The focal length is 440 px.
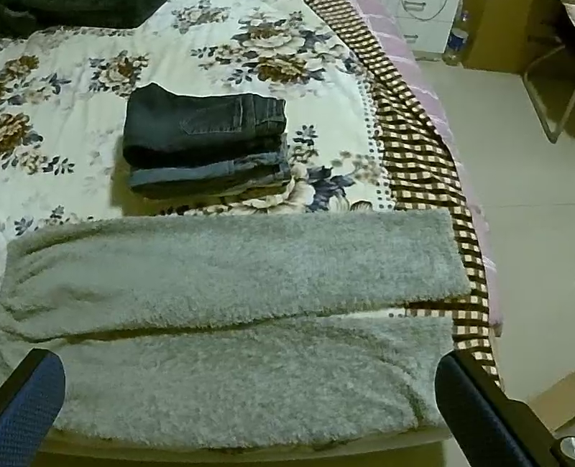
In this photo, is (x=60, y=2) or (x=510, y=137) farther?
(x=510, y=137)

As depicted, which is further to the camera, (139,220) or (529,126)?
(529,126)

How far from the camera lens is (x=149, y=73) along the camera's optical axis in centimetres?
108.4

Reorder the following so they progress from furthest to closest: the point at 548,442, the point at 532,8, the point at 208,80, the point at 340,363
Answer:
the point at 532,8 > the point at 208,80 > the point at 340,363 > the point at 548,442

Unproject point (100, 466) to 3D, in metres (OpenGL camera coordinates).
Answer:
(-0.450, -0.580, -0.924)

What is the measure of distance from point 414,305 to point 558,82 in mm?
1892

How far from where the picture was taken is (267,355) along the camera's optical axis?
2.353 feet

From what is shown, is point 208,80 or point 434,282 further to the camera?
point 208,80

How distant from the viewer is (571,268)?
1.395m

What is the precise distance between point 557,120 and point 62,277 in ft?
6.812

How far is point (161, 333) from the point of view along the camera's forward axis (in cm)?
72.1

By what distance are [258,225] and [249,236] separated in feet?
0.096

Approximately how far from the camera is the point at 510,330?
1.249 m

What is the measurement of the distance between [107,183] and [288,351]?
510mm

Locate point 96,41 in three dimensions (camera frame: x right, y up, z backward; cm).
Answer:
(-56.5, 58.1, -116.6)

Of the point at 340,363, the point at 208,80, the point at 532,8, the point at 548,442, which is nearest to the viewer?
the point at 548,442

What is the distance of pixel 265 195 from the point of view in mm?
867

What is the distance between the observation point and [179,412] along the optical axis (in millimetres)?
660

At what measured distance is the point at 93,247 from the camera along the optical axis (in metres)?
0.779

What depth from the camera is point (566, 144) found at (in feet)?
5.762

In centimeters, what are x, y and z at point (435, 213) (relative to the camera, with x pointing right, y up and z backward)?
(29.3, 4.0, -85.2)

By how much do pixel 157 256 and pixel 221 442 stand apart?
34.5 centimetres

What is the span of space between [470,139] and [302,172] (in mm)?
1111
